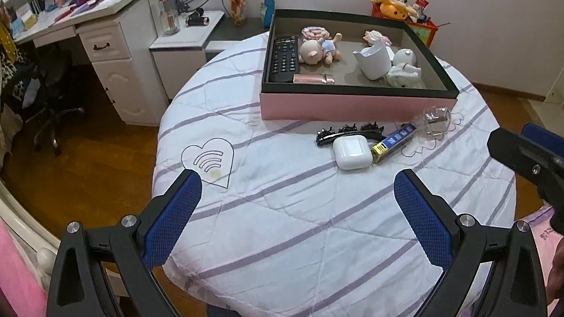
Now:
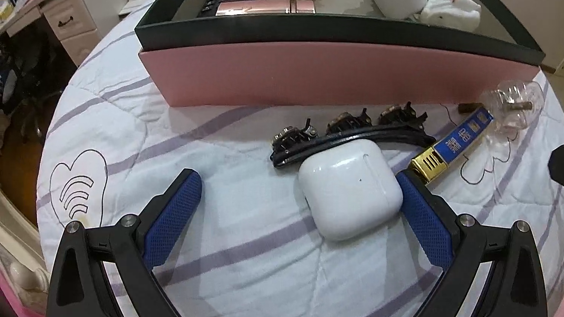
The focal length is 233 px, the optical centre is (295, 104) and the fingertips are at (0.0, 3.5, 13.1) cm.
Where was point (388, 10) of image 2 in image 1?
[368, 74]
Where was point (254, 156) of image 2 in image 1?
[308, 139]
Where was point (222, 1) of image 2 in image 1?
[283, 68]
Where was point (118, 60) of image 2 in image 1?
[219, 92]
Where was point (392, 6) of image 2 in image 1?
[371, 72]
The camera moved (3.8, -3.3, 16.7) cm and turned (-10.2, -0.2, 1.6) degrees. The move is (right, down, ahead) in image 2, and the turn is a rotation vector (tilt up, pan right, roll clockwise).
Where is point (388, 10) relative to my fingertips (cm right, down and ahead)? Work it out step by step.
In image 1: (368, 74)
Lens distortion: too large to triangulate
Depth by eye ≈ 17.3 cm
Right of the camera ≈ 7.8 cm
Down from the camera ≈ -7.9 cm
Offset = (right, down, depth) − fingertips = (7.8, -7.9, 17.3) − (0.0, 3.5, 13.1) = (7.8, -11.4, 4.2) cm
Between the fingers? no
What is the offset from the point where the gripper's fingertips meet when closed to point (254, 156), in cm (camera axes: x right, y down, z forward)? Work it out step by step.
In image 1: (308, 139)
Lens distortion: small
Corrected for the turn = (308, 139) rotated by (10.2, 0.2, -1.6) degrees = (309, 97)
Disparity in y = 97 − 156 = -59 px
Pixels from centre = 97 − 104 = -7 px
Depth = (focal length × move down − pixels from centre × move ahead) ÷ disparity = (233 × (-3.3) − (-7) × 16.7) ÷ (-59) = (-768.9 − (-116.9)) ÷ (-59) = -652 ÷ (-59) = 11.1 cm
Right of the camera = (x − centre x) × depth ÷ focal length = (254 − 295) × 11.1 ÷ 233 = -2.0 cm
Down from the camera = (y − centre y) × depth ÷ focal length = (156 − 104) × 11.1 ÷ 233 = 2.5 cm
Offset = (right, down, depth) − fingertips = (-2.0, 2.5, 11.1) − (0.0, 3.5, 13.1) = (-2.0, -1.0, -2.0) cm
Between the fingers? maybe
